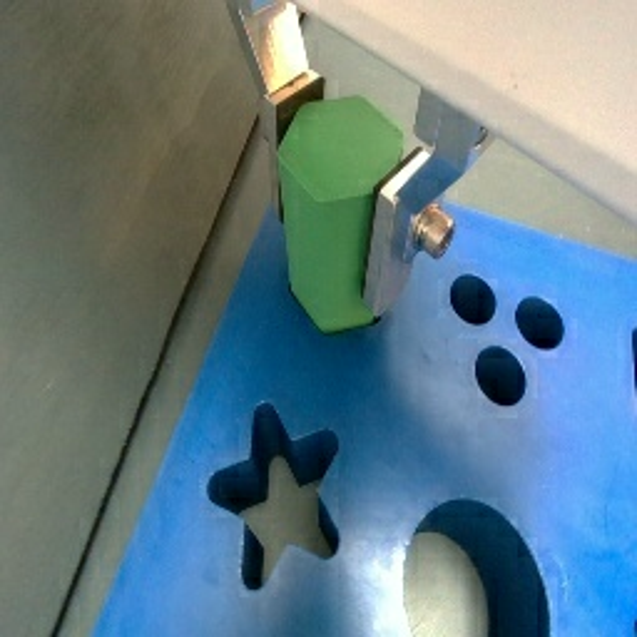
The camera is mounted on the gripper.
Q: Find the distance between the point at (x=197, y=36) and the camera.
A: 0.244 meters
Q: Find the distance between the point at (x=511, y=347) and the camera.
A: 0.152 meters
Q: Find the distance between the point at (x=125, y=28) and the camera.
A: 0.210 meters
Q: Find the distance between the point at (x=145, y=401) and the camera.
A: 0.200 meters
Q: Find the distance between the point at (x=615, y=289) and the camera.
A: 0.161 meters
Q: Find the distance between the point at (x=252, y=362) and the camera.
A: 0.153 meters
